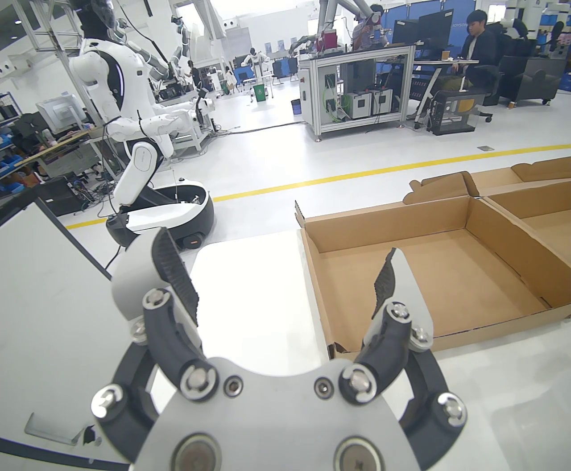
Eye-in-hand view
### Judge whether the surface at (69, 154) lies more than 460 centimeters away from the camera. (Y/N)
N.

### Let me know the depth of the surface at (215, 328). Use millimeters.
340 millimeters.

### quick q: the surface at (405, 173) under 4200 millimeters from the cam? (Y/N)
Y.

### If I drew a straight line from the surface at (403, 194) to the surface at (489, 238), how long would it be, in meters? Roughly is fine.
1.51 meters.

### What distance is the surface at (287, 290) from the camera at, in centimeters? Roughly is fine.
38 centimeters.

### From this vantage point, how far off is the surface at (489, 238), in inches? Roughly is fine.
14 inches.

